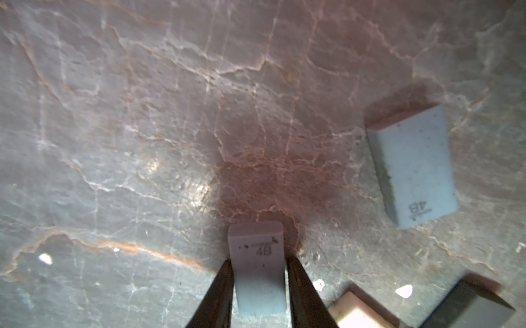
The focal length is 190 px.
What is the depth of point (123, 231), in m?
0.091
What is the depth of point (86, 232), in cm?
9.1
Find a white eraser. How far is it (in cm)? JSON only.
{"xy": [351, 313], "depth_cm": 9.3}
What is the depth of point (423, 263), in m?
0.097
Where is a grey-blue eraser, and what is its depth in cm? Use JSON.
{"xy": [408, 139], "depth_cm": 7.0}
